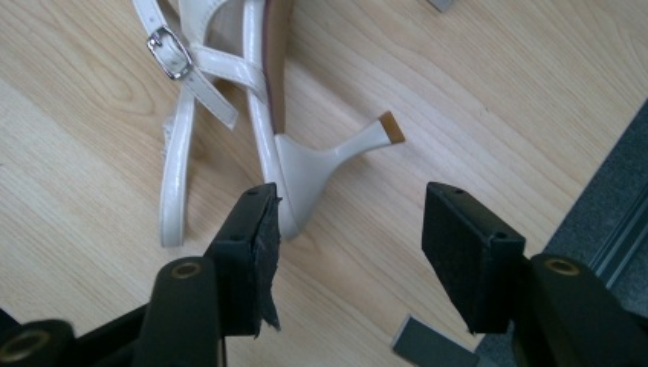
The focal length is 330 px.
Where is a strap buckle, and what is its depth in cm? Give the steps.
Pixel: (176, 72)
Opposite edges: (155, 30), (184, 73)
Size in the image = sqrt((184 - 155)^2 + (73 - 30)^2) = 52 px
True size: about 1.8 cm
Distance from the camera = focal length * true size / size in the image = 330 * 1.8 / 52 = 11.4 cm
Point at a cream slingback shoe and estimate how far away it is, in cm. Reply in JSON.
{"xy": [239, 26], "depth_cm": 13.4}
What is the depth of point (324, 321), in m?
0.18
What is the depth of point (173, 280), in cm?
6.4
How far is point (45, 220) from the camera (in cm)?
16.6
